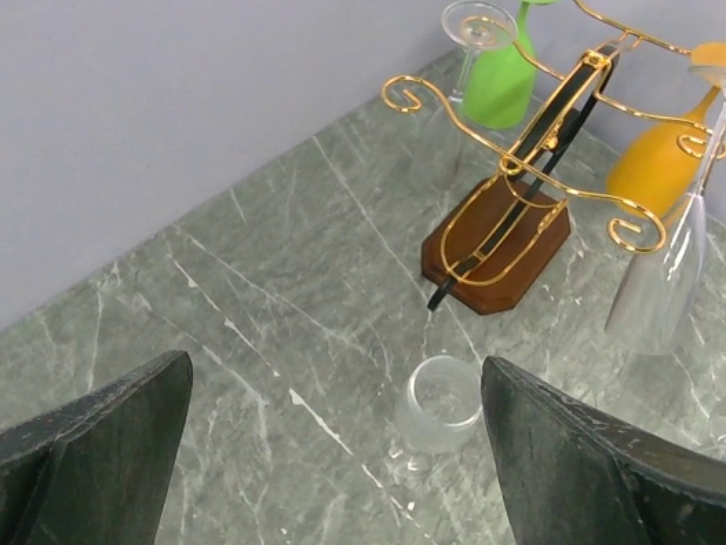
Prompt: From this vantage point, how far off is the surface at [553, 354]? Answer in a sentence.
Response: Its depth is about 64.0 cm.

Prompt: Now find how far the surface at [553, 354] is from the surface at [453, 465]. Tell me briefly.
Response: Estimated: 18.4 cm.

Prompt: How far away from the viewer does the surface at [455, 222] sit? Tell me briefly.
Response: Roughly 71.1 cm from the viewpoint.

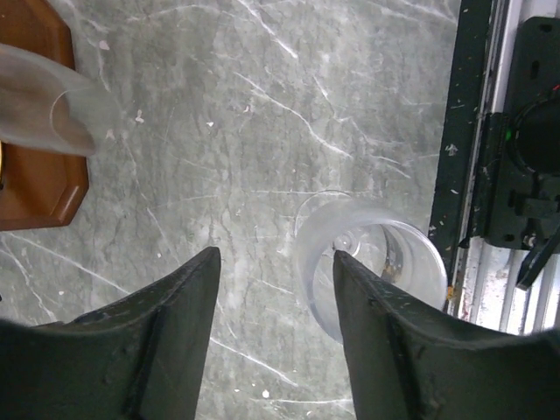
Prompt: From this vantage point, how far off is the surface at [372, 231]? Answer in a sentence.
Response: Its depth is about 31.8 cm.

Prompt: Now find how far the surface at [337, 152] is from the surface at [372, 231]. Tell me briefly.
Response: Estimated: 8.0 cm.

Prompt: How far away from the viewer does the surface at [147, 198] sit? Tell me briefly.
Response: Roughly 32.5 cm from the viewpoint.

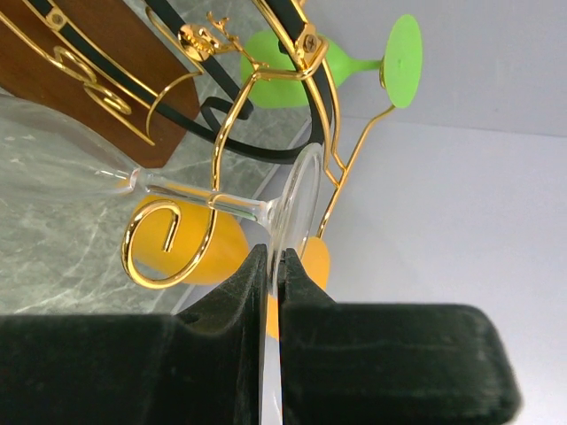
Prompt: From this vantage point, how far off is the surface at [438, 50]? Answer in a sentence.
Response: Its depth is about 45.9 cm.

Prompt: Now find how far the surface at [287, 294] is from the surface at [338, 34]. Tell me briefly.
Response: Estimated: 53.9 cm.

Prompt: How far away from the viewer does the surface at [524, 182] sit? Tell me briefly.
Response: Roughly 43.5 cm from the viewpoint.

